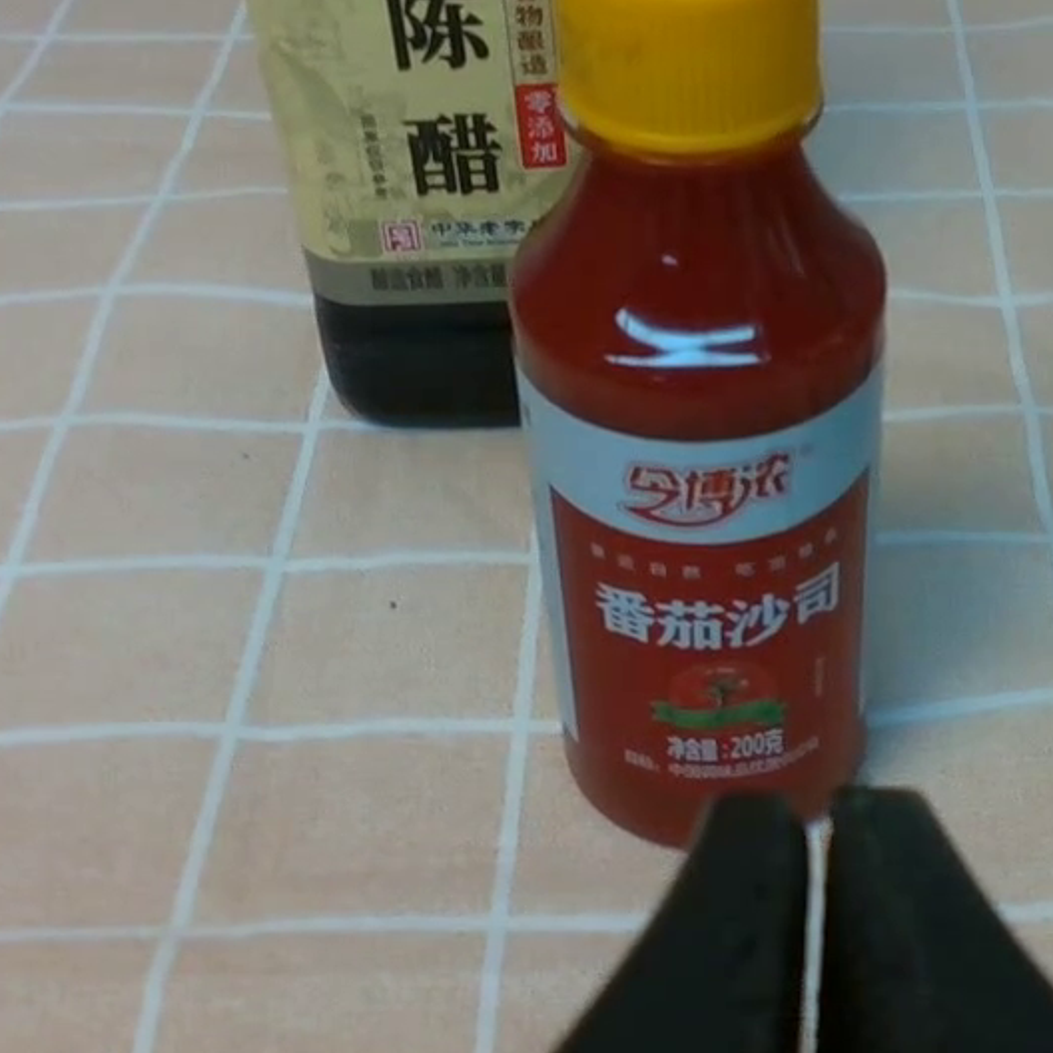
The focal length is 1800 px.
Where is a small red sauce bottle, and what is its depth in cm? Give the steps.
Pixel: (697, 298)
Edges: (511, 290), (886, 290)
Apparent size = 886 - 511 = 375 px
Real size: about 4.6 cm
Depth = focal length * real size / apparent size = 1800 * 4.6 / 375 = 22.1 cm
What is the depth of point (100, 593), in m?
0.319
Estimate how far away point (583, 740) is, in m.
0.270
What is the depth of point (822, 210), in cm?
21.5
